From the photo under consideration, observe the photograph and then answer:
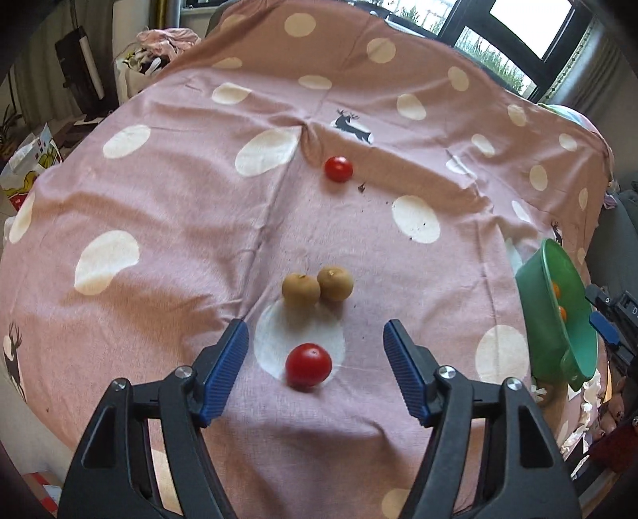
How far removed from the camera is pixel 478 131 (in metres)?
0.42

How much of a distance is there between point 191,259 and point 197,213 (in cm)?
4.8

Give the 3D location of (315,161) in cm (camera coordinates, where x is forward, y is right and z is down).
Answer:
(25.5, -0.5, -11.0)

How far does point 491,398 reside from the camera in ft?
0.20

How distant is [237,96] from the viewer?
0.954ft

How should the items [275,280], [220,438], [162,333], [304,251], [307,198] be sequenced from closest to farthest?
[220,438] → [162,333] → [275,280] → [304,251] → [307,198]

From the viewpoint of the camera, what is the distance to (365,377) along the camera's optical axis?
0.530ft

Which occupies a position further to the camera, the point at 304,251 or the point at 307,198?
the point at 307,198

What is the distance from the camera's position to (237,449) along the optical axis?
0.10m

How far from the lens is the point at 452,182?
274 millimetres

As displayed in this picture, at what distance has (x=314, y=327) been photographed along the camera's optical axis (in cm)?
17.3

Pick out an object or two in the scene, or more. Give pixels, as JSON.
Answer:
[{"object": "colourful printed bag", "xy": [28, 168]}]

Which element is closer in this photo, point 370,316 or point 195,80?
point 370,316

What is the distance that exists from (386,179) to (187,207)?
220mm

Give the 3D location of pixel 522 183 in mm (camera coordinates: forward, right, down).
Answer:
(421, 494, -190)

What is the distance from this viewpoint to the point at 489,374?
0.17 metres

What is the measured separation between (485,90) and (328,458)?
74.1 cm

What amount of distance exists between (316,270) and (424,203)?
0.585ft
